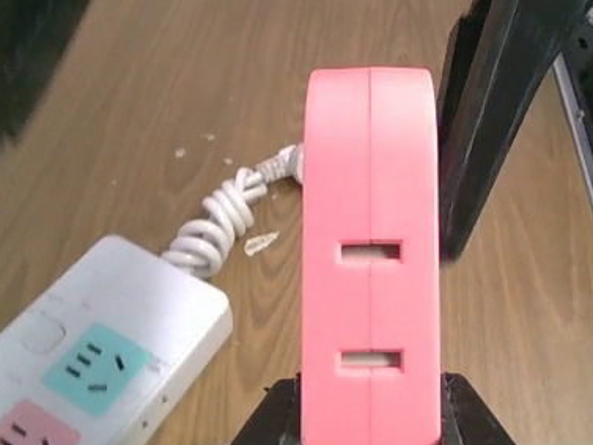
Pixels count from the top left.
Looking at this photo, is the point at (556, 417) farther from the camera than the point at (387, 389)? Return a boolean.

True

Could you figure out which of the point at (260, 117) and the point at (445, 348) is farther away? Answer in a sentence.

When the point at (260, 117) and the point at (445, 348) are compared by camera distance, the farther is the point at (260, 117).

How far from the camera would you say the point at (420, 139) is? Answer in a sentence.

Seen from the camera, the point at (420, 139) lies at a depth of 7.5 centimeters.

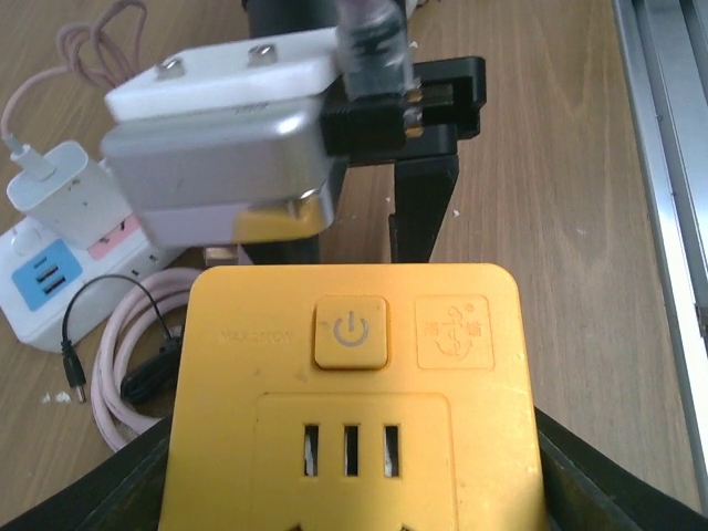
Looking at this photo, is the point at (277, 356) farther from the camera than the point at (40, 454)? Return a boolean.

False

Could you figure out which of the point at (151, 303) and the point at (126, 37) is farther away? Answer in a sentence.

When the point at (151, 303) and the point at (126, 37) are compared by camera distance, the farther is the point at (126, 37).

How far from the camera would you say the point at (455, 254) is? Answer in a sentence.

Seen from the camera, the point at (455, 254) lies at a depth of 24.4 centimeters.

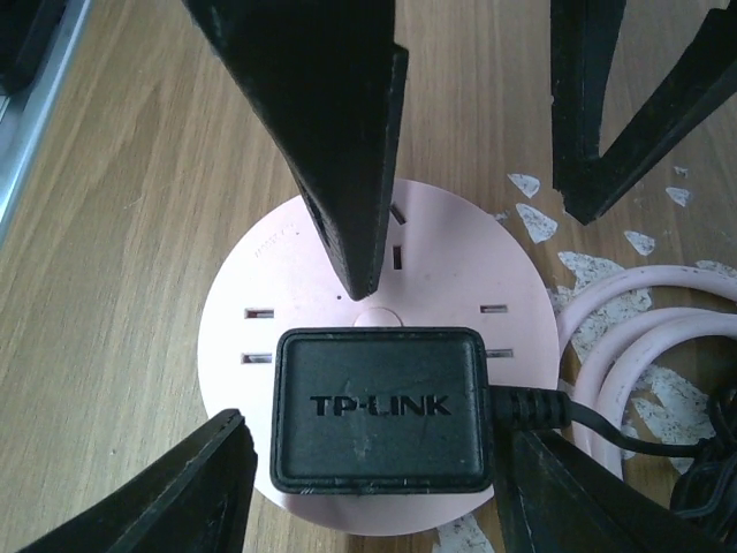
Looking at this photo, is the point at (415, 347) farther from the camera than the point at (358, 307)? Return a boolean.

False

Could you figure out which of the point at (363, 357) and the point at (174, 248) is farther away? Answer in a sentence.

When the point at (363, 357) and the point at (174, 248) are compared by camera distance, the farther is the point at (174, 248).

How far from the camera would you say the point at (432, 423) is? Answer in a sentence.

Seen from the camera, the point at (432, 423) lies at a depth of 7.1 centimeters.

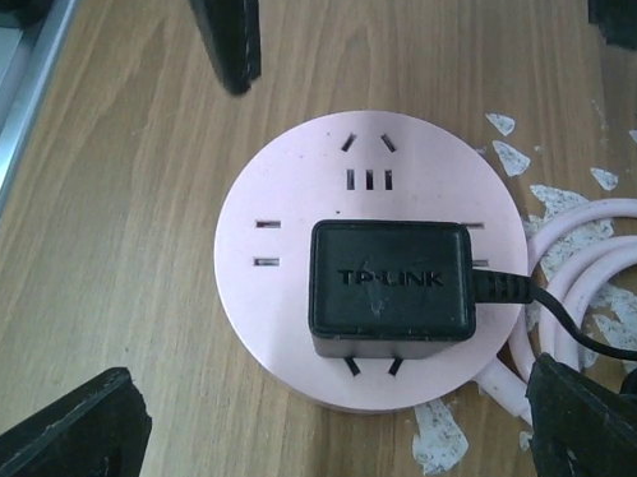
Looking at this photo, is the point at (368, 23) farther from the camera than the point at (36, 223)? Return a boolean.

True

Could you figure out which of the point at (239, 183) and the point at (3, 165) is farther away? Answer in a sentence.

When the point at (239, 183) and the point at (3, 165) are compared by camera distance, the farther is the point at (3, 165).

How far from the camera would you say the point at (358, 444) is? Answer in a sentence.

Seen from the camera, the point at (358, 444) lies at a depth of 16.6 centimeters.

